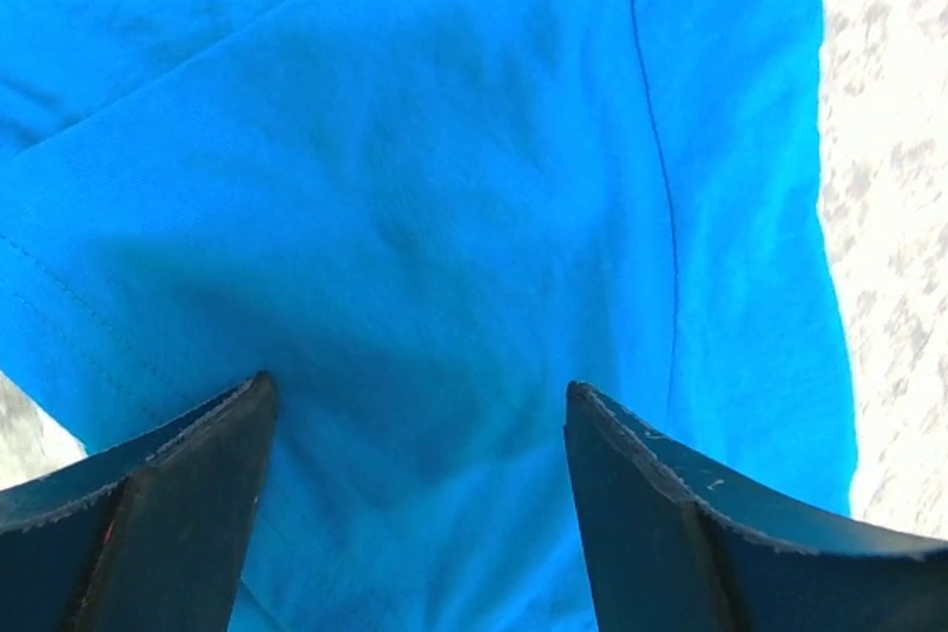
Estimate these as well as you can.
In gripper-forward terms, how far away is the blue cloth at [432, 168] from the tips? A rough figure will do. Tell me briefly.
5 centimeters in the pointing direction.
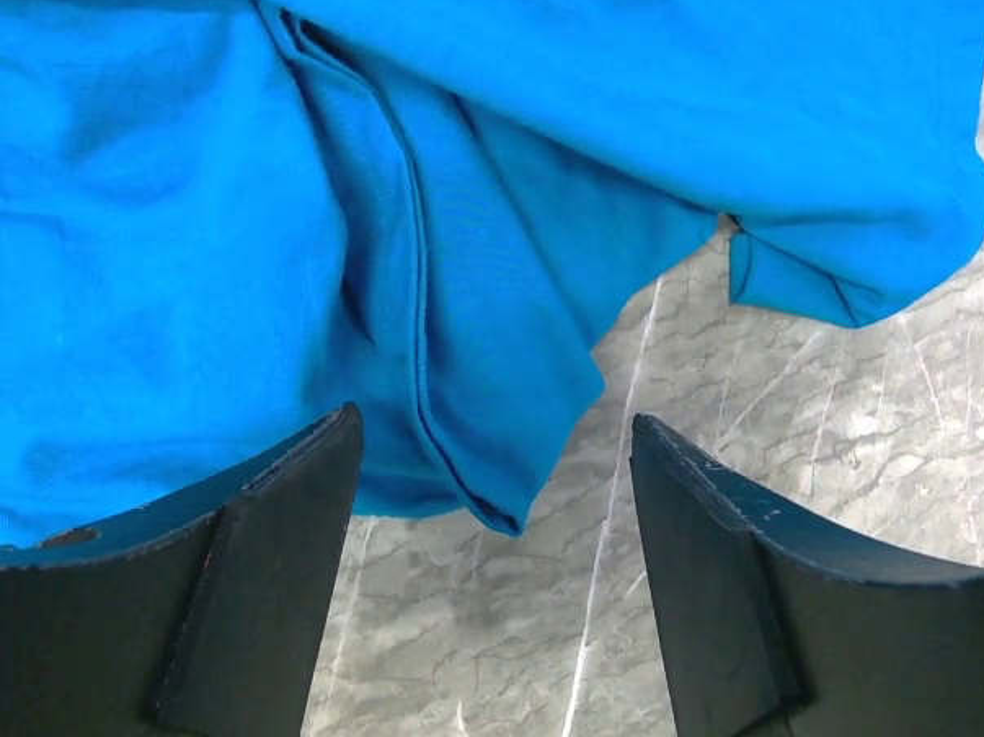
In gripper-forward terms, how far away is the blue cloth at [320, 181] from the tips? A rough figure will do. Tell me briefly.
5 centimeters in the pointing direction.
